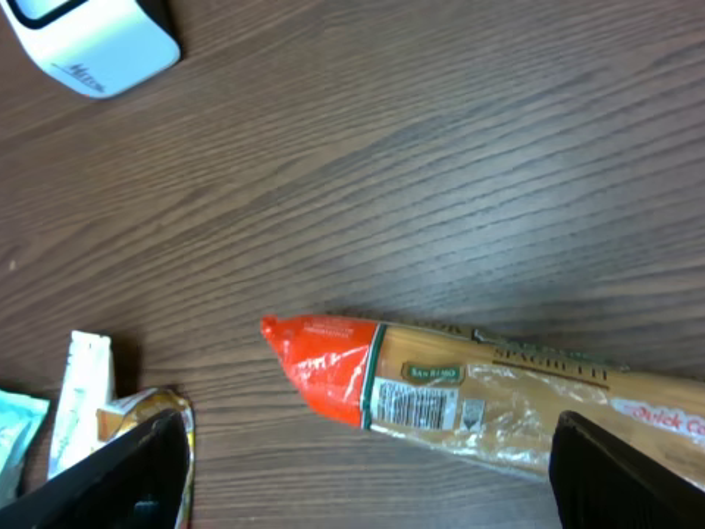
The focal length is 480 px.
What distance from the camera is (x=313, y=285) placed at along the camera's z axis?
32.1 centimetres

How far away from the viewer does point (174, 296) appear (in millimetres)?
355

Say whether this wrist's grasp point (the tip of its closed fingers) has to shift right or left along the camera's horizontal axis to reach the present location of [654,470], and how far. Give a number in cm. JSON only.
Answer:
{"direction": "right", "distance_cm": 4.1}

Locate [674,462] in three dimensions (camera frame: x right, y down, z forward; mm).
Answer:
(150, 92, 215)

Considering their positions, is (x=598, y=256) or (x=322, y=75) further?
(x=322, y=75)

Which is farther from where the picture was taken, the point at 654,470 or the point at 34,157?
the point at 34,157

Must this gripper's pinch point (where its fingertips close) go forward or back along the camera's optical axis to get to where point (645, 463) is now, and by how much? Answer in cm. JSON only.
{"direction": "back", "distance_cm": 2.6}

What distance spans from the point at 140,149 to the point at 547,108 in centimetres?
29.2

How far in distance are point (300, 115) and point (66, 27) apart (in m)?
0.160

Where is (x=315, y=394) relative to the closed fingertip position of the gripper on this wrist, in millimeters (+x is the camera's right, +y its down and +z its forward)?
(-23, 35, 162)

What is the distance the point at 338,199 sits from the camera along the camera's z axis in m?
0.317

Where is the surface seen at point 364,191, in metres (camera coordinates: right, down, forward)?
(0.008, -0.048, 0.312)

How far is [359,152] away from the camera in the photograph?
31.4 cm

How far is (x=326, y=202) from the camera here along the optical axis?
1.049 ft

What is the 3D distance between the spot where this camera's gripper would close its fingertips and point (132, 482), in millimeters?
42

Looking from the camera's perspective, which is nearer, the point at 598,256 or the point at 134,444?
the point at 134,444

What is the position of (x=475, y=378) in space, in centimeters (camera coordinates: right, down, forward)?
(6.2, 5.7, 23.7)

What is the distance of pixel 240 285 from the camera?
13.30 inches

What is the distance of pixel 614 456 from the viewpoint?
7.1 cm

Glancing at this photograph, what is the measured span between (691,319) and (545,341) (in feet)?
0.252

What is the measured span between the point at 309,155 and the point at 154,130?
0.426 feet

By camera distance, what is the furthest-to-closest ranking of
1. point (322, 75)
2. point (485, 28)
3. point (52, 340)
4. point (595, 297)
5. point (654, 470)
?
point (52, 340) > point (322, 75) > point (485, 28) > point (595, 297) > point (654, 470)

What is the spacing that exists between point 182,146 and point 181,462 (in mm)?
304

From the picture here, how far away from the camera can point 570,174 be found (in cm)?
27.4

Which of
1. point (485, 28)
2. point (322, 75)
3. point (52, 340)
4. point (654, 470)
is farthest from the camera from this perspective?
point (52, 340)

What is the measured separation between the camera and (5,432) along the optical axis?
1.196 ft

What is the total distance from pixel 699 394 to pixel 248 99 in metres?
0.320
